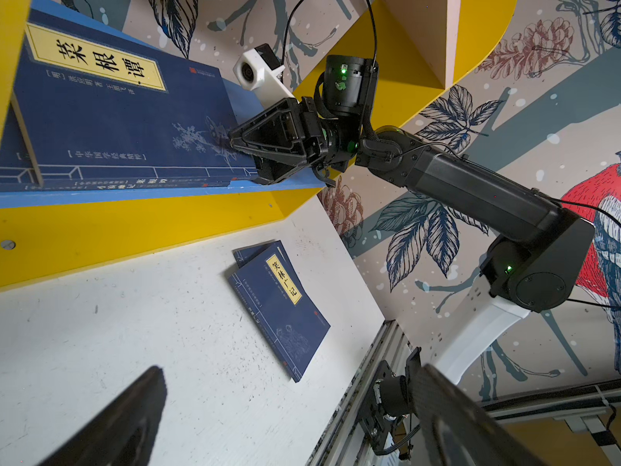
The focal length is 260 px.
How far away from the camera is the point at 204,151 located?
10.08 inches

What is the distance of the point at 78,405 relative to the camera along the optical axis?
219 millimetres

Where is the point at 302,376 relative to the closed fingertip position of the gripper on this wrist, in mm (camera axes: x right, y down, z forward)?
(-7, 178, 353)

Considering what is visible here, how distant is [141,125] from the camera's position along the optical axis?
0.681ft

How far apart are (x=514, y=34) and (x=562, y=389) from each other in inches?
31.61

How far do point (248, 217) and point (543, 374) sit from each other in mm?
820

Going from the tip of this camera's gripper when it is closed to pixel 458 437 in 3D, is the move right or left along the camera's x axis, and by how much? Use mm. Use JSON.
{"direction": "right", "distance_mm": 49}

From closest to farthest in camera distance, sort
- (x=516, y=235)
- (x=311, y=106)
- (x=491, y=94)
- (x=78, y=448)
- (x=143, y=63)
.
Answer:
(x=78, y=448) < (x=143, y=63) < (x=311, y=106) < (x=516, y=235) < (x=491, y=94)

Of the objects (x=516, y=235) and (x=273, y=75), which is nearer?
(x=273, y=75)

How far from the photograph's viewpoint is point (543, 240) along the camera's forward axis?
33.9 centimetres

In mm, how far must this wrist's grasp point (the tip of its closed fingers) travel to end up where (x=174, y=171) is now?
196

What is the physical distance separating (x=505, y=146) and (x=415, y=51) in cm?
37.6

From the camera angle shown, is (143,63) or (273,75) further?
(273,75)

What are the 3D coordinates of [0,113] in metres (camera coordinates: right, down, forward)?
(-0.132, -0.047, 0.099)

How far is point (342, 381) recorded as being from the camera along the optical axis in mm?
523

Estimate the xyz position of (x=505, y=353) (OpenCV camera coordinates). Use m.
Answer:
(0.515, 0.299, 0.747)

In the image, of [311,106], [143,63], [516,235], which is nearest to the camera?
[143,63]

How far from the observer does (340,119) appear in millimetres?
351

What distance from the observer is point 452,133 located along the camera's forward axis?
71.9 centimetres

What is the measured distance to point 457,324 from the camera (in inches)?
17.66

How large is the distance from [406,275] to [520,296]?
1.550 ft

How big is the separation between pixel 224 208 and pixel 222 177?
0.22 metres

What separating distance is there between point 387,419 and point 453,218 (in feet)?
1.62

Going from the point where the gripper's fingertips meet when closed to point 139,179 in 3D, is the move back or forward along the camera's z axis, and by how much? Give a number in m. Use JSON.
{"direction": "forward", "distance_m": 0.098}

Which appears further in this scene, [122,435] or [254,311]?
[254,311]

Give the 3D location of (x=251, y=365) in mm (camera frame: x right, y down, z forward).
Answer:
(-87, 179, 379)

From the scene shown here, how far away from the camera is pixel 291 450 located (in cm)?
36.5
